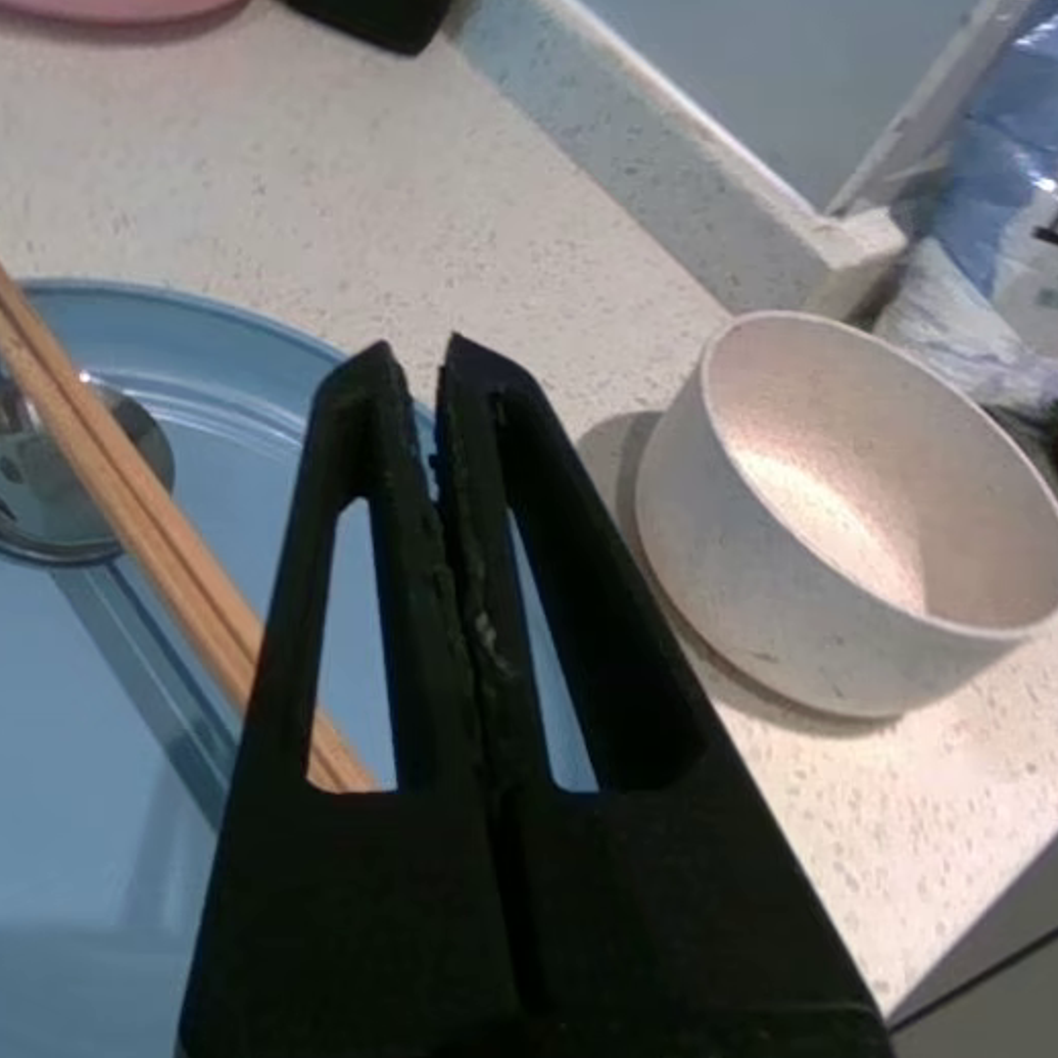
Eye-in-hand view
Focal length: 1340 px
> How wide is the bowl at 846,513 where the fingers would close on it in mm? Leave out the unit.
98
